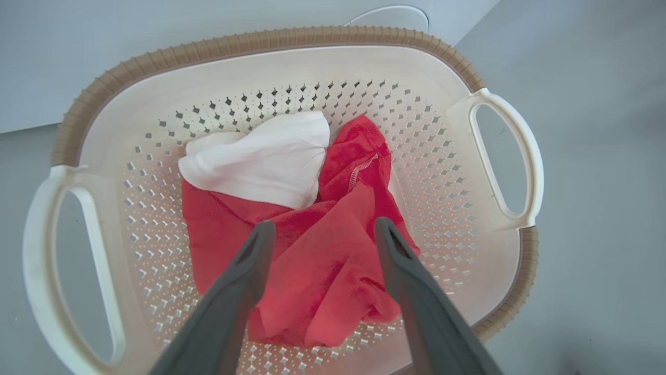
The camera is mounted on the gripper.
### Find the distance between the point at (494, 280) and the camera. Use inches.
The point at (494, 280) sits about 7.0 in away.

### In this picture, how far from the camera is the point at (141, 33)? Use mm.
It's about 144 mm away.

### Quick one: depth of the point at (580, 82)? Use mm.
Maybe 446 mm.

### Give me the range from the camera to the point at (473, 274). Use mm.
Maybe 193 mm.

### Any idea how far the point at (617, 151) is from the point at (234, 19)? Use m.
About 0.636 m.

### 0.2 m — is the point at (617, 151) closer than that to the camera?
no

